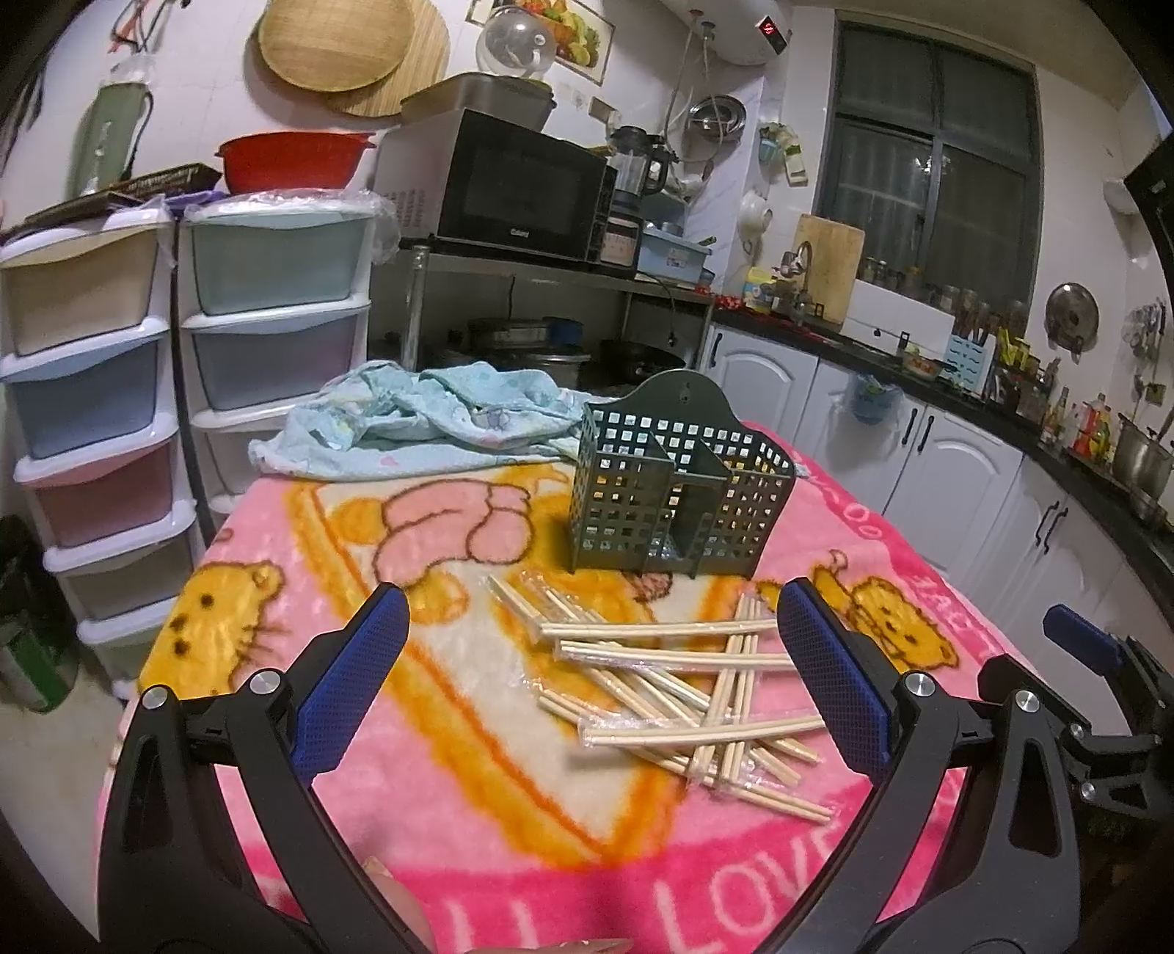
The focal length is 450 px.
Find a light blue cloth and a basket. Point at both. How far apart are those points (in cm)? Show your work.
Light blue cloth: pixel (381, 422), depth: about 45.1 cm
Basket: pixel (719, 508), depth: about 35.4 cm
Offset across the image: about 33.8 cm
Depth offset = 45.1 - 35.4 = 9.7 cm
Straight-line distance = sqrt(offset across the image^2 + depth offset^2) = sqrt(33.8^2 + 9.7^2) = 35.2 cm
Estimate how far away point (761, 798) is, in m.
0.19
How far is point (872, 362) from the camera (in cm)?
124.3
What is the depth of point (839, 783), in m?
0.20
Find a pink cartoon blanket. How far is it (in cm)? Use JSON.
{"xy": [523, 836], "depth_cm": 16.3}
